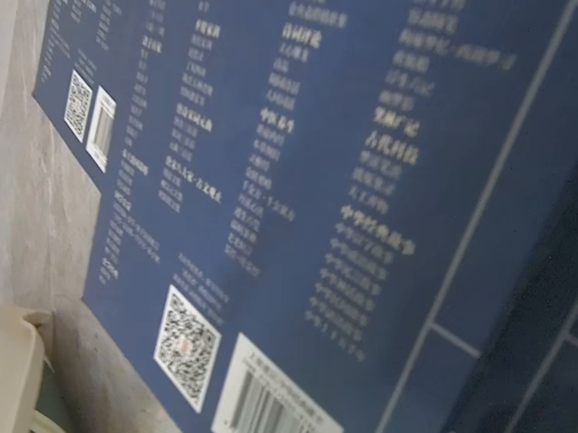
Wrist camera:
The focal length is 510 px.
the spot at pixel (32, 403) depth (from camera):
0.297 m.
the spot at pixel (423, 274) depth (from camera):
0.109 m.
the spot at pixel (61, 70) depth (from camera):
0.244 m.
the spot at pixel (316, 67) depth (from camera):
0.121 m.
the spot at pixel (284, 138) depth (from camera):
0.130 m.
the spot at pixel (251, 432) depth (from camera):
0.143 m.
